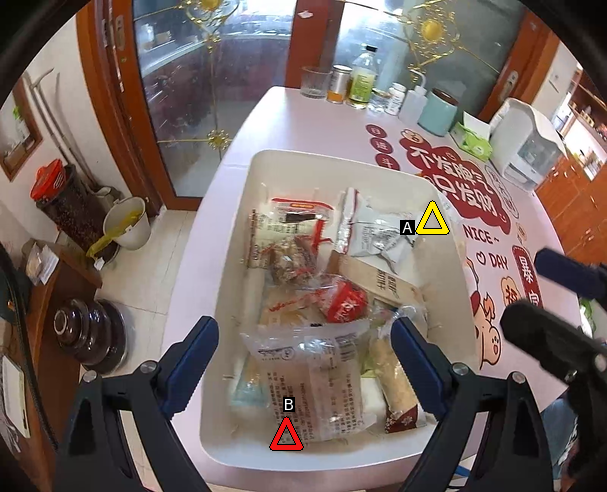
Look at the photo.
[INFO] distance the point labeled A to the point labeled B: 30 centimeters
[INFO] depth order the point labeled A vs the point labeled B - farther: the point labeled A
